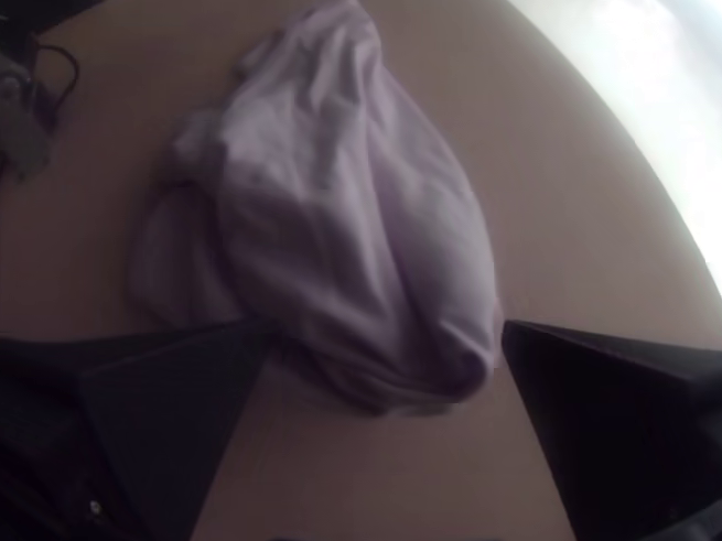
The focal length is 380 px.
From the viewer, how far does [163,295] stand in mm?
264

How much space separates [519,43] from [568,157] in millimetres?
192

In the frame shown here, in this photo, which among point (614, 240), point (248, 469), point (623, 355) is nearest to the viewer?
point (623, 355)

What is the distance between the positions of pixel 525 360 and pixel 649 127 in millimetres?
629

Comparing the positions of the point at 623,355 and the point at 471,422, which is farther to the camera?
the point at 471,422

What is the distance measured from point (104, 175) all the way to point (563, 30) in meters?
0.74

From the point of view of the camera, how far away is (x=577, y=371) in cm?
6.9

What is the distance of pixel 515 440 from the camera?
10.27 inches

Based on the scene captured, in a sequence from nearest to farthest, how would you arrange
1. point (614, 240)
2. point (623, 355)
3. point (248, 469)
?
point (623, 355)
point (248, 469)
point (614, 240)

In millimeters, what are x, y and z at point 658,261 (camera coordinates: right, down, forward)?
(329, -1, 326)

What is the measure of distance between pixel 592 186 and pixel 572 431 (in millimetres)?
363

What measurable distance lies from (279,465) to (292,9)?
0.48 metres

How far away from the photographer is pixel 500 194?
1.070 feet

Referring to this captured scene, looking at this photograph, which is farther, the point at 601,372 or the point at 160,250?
the point at 160,250

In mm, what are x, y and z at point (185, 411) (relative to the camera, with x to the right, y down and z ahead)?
(-35, 29, 66)

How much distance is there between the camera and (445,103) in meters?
0.35

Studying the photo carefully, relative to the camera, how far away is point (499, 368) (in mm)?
279

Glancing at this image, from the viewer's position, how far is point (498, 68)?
15.13 inches

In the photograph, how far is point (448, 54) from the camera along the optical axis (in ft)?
1.25

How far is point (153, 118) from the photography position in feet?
1.03

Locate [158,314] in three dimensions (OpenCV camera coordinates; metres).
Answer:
(-0.156, 0.037, 0.260)

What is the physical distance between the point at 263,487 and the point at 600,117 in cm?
53.2

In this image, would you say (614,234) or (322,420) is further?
(614,234)
